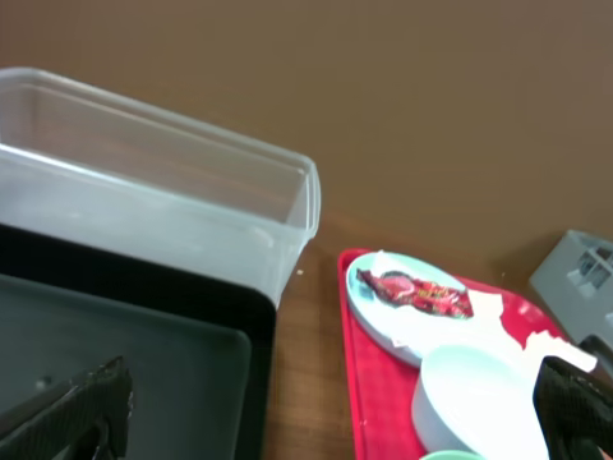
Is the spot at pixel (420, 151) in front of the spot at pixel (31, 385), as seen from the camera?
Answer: Nope
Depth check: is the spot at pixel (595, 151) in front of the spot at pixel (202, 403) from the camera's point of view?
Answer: Nope
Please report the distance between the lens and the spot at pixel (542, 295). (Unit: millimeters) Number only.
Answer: 607
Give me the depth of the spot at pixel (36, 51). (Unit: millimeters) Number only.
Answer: 554
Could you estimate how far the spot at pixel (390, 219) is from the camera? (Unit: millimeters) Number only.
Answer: 630
